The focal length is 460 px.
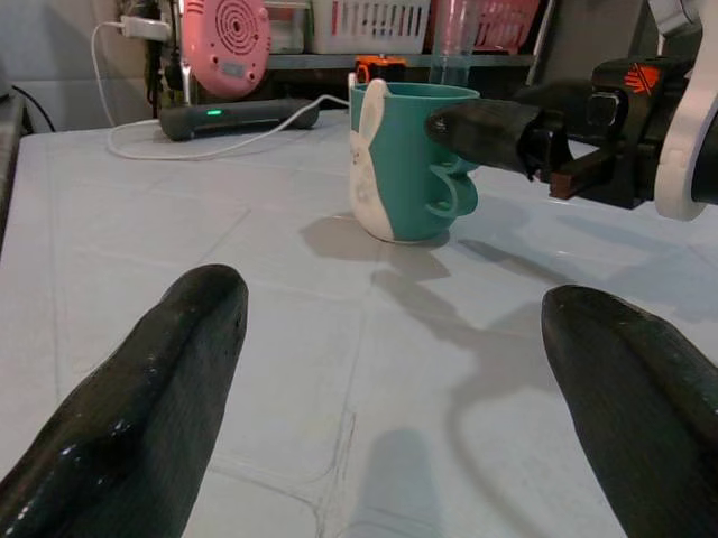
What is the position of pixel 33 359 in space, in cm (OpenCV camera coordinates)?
(-13.9, 3.8, 19.0)

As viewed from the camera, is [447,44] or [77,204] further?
[447,44]

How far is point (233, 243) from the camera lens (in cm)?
29.4

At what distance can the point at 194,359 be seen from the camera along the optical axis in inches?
2.78

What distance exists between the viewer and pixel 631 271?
275 mm

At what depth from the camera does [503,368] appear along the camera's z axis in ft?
0.63

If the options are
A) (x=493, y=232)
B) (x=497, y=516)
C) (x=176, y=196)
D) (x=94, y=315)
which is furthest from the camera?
(x=176, y=196)

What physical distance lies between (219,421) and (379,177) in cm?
21.1

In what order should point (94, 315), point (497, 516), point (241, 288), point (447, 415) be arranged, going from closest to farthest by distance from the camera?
point (241, 288) < point (497, 516) < point (447, 415) < point (94, 315)

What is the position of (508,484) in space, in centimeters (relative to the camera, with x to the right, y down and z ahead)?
(4.6, 6.8, 14.3)

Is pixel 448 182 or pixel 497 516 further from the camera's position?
pixel 448 182

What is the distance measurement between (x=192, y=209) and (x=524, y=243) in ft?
0.80

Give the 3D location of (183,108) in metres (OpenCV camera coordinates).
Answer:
(-0.211, -0.188, 0.534)

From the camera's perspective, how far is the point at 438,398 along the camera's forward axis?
0.576 feet

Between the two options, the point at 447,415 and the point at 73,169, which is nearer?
the point at 447,415

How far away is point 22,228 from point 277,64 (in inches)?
18.85

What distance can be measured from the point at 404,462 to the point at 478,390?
0.154 feet

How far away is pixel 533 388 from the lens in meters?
0.18

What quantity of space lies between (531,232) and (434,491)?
0.744ft

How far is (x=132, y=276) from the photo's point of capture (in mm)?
253

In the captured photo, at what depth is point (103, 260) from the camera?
0.27 meters

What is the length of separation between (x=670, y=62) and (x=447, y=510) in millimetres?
191

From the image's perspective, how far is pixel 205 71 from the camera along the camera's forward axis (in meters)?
0.58
